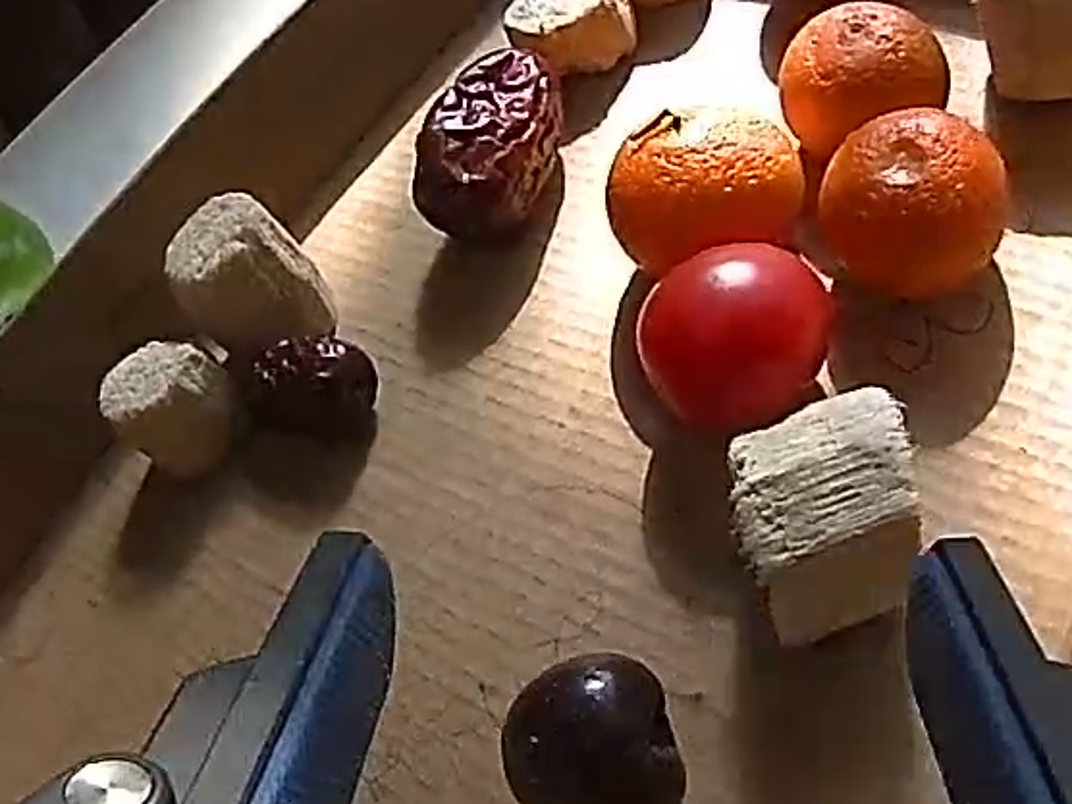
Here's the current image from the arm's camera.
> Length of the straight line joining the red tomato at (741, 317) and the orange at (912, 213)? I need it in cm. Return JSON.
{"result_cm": 3}
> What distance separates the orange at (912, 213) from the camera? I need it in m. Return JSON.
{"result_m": 0.19}
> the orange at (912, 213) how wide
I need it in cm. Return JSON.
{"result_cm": 3}
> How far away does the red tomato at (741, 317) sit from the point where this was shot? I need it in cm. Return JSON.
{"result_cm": 18}
